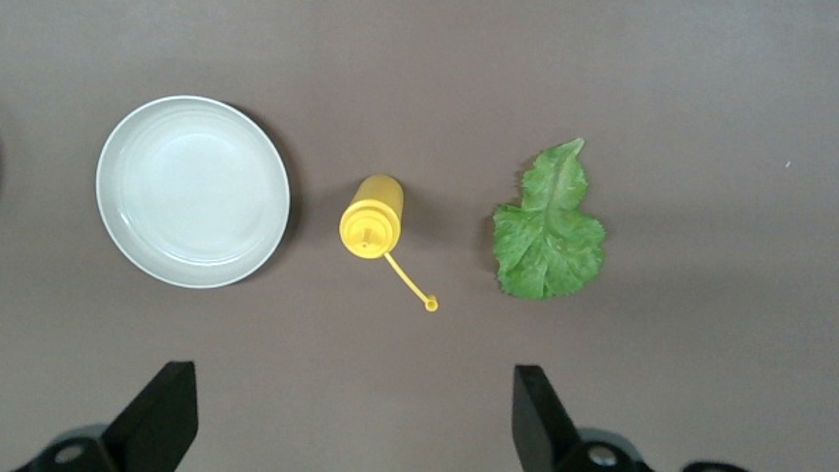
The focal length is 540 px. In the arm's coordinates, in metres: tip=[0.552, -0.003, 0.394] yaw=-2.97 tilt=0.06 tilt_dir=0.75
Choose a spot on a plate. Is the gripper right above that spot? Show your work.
Plate: pixel (191, 175)
Spot straight below the gripper: (400, 186)
Gap right in the picture ≈ -0.217 m
Gap up in the picture ≈ 0.008 m
Picture right, in the arm's axes = (cos(yaw), sin(yaw)) = (cos(-2.97), sin(-2.97)) = (-0.985, -0.171)
Picture up, in the arm's axes = (-sin(yaw), cos(yaw)) = (0.171, -0.985)
Move = gap right * picture right + gap up * picture up = -0.217 * (-0.985, -0.171) + 0.008 * (0.171, -0.985) = (0.215, 0.029) m
Target = tip + move = (0.552, -0.003) + (0.215, 0.029) = (0.767, 0.026) m
Distance to move = sqrt(0.215^2 + 0.029^2) = 0.217 m
Lined up (within 0.02 m)? 0.217 >= 0.02, so no
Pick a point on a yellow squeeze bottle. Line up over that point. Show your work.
Yellow squeeze bottle: pixel (372, 219)
Spot straight below the gripper: (400, 186)
Gap right in the picture ≈ -0.017 m
Gap up in the picture ≈ -0.006 m
Picture right, in the arm's axes = (cos(yaw), sin(yaw)) = (cos(-2.97), sin(-2.97)) = (-0.985, -0.171)
Picture up, in the arm's axes = (-sin(yaw), cos(yaw)) = (0.171, -0.985)
Move = gap right * picture right + gap up * picture up = -0.017 * (-0.985, -0.171) + (-0.006) * (0.171, -0.985) = (0.016, 0.009) m
Target = tip + move = (0.552, -0.003) + (0.016, 0.009) = (0.568, 0.006) m
Distance to move = sqrt(0.016^2 + 0.009^2) = 0.018 m
Lined up before the move (within 0.02 m)? 0.018 < 0.02, so yes
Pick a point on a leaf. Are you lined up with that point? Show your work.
Leaf: pixel (549, 252)
Spot straight below the gripper: (400, 186)
Gap right in the picture ≈ 0.149 m
Gap up in the picture ≈ -0.070 m
Picture right, in the arm's axes = (cos(yaw), sin(yaw)) = (cos(-2.97), sin(-2.97)) = (-0.985, -0.171)
Picture up, in the arm's axes = (-sin(yaw), cos(yaw)) = (0.171, -0.985)
Move = gap right * picture right + gap up * picture up = 0.149 * (-0.985, -0.171) + (-0.070) * (0.171, -0.985) = (-0.159, 0.043) m
Target = tip + move = (0.552, -0.003) + (-0.159, 0.043) = (0.393, 0.040) m
Distance to move = sqrt((-0.159)^2 + 0.043^2) = 0.165 m
Lined up (within 0.02 m)? 0.165 >= 0.02, so no
